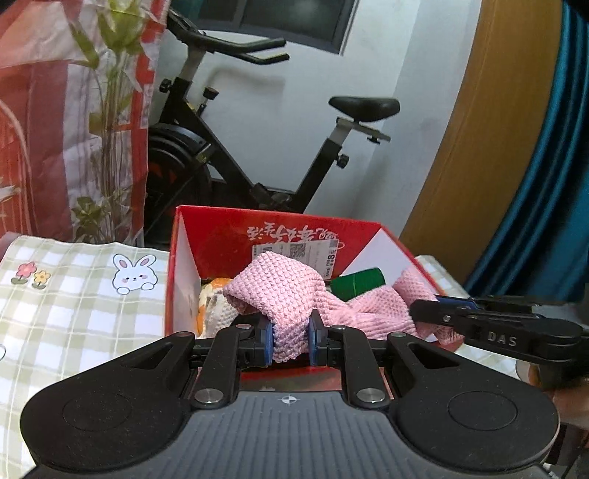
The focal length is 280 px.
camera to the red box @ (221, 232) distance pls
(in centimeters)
Depth: 34.9 cm.
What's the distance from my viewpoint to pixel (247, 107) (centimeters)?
Somewhere near 108.1 cm.
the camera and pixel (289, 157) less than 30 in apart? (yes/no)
No.
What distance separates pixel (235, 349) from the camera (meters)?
Depth: 0.085 m.
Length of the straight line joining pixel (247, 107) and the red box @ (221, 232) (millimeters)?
Looks like 948 mm.
